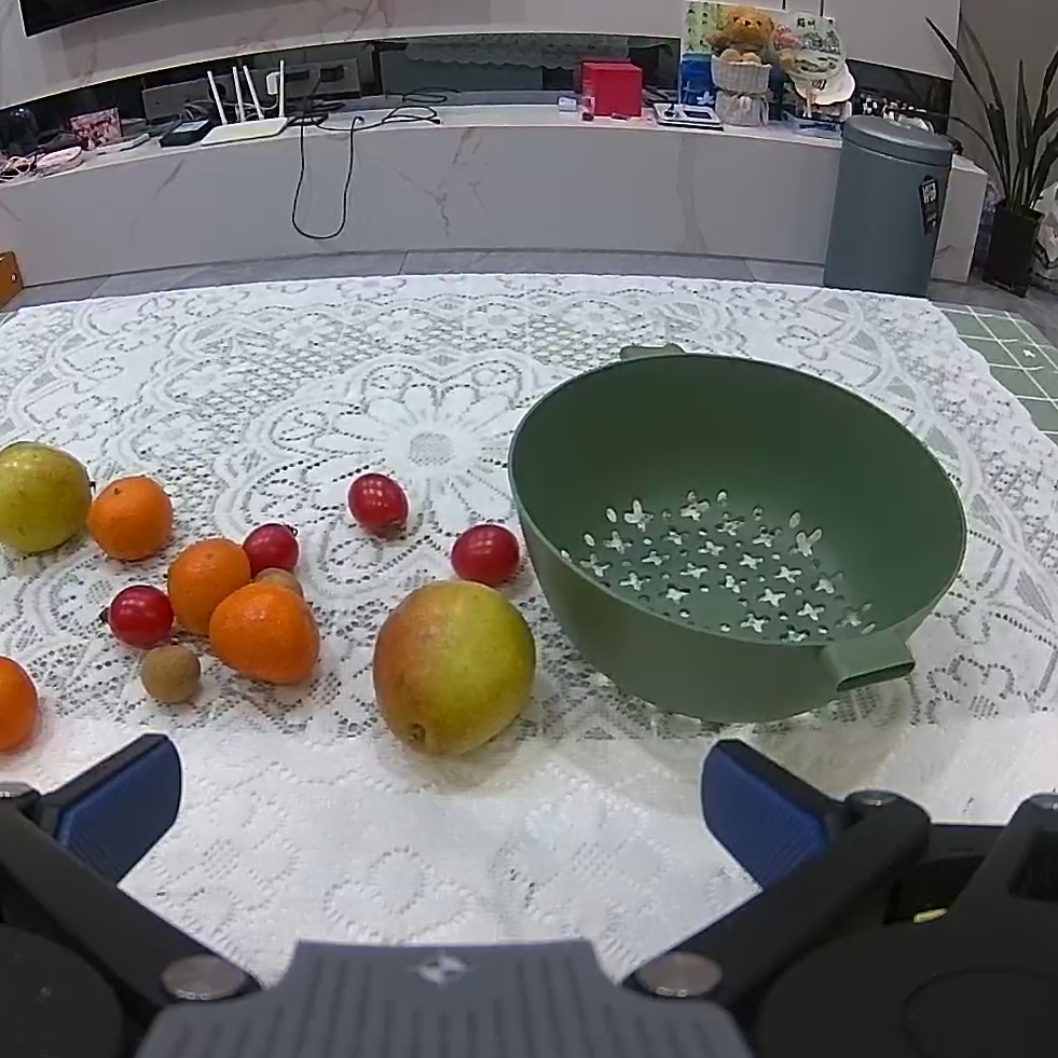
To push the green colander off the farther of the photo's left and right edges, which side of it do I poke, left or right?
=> right
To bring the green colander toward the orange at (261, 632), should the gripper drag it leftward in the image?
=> yes
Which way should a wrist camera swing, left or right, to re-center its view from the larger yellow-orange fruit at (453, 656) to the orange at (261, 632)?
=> left
